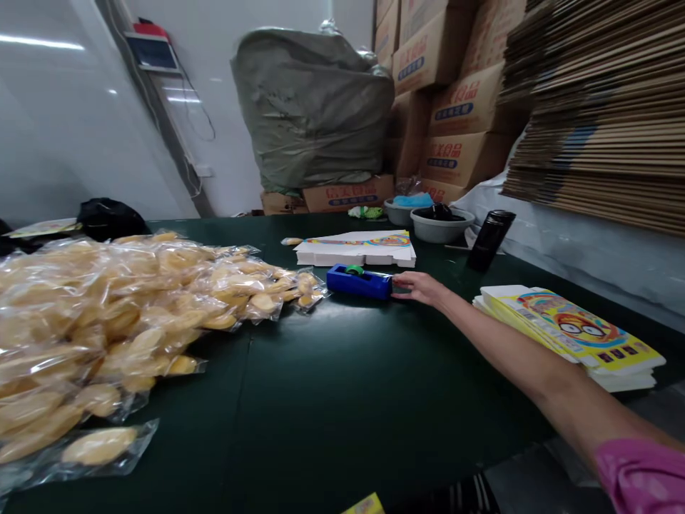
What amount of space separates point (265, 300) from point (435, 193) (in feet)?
3.050

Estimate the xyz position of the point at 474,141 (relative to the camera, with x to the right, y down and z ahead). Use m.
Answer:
(0.471, -0.544, 0.747)

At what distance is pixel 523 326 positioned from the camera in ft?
1.116

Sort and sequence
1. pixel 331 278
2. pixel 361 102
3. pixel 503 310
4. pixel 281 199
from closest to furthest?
pixel 503 310
pixel 331 278
pixel 361 102
pixel 281 199

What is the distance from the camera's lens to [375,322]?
0.436 m

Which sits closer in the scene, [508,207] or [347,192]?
[508,207]

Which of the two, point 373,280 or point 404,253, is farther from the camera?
point 404,253

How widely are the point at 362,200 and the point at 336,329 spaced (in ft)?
3.079

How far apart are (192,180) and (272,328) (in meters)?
1.901

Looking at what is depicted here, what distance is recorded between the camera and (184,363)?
36.3 centimetres

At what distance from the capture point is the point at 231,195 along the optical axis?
197.0cm

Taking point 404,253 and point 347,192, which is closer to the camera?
point 404,253

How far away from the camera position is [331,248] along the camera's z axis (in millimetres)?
682

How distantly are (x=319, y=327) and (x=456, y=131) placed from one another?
101.9 cm

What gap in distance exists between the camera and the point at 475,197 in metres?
0.799

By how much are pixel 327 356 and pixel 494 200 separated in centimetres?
81.0

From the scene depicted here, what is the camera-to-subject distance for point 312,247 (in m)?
0.697

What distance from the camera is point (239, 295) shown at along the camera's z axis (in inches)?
18.86

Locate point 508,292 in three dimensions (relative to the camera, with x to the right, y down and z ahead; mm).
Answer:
(340, 96, 421)

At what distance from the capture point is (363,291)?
0.496m

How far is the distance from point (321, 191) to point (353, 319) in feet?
3.020

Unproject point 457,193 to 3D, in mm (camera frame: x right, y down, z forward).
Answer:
(472, -345, 864)

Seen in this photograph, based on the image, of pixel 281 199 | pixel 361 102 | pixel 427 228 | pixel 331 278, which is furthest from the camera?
pixel 281 199
